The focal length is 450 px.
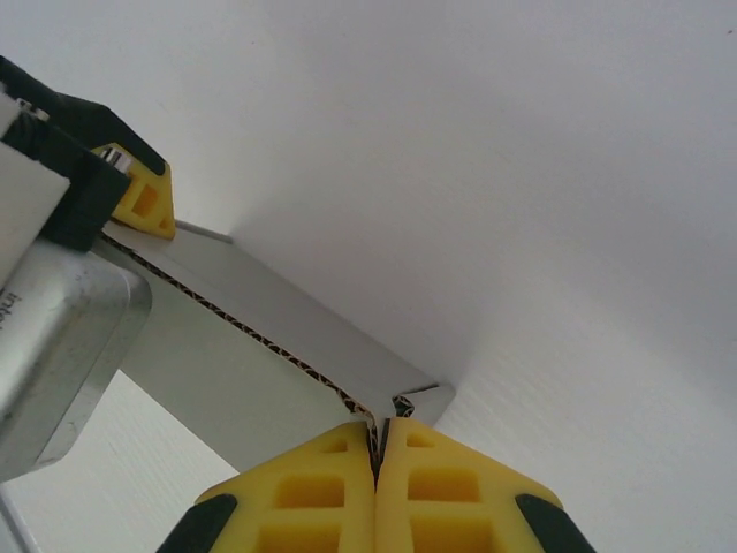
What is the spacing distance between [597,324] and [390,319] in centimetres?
9.0

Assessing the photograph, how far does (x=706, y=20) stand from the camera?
185 mm

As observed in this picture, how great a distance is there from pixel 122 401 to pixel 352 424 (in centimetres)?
22.9

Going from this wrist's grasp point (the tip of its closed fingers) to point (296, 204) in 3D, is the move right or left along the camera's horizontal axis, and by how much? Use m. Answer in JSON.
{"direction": "left", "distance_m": 0.040}

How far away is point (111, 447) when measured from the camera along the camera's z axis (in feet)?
0.86

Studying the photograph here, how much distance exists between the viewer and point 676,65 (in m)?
0.19

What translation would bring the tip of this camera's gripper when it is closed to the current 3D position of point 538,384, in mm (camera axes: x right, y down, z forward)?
(71, 11, 100)

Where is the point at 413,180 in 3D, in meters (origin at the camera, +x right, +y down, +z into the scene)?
(0.021, -0.047, 0.219)

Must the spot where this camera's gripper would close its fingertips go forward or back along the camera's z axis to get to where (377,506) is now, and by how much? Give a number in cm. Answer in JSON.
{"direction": "back", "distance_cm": 3.2}

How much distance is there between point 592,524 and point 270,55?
0.28m

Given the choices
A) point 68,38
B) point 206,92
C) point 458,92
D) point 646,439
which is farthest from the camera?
point 68,38

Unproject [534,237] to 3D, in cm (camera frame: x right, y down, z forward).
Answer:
(7.3, -1.7, 19.9)

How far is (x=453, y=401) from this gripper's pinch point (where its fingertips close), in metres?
0.12

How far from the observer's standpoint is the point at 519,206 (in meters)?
0.20

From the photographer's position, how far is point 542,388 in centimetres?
19.3

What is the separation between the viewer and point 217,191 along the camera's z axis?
0.838 feet

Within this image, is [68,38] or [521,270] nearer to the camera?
[521,270]

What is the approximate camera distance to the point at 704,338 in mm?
176

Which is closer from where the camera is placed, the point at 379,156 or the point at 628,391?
the point at 628,391

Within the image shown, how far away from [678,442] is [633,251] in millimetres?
78

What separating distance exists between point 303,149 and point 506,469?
0.668ft

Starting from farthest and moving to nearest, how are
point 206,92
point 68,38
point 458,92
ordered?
point 68,38
point 206,92
point 458,92

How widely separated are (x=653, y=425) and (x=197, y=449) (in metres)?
0.22

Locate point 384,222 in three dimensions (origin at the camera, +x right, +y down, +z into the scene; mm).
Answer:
(6, -26, 222)

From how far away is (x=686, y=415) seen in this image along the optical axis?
175mm

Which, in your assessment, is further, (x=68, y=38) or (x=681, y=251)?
(x=68, y=38)

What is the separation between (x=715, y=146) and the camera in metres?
0.18
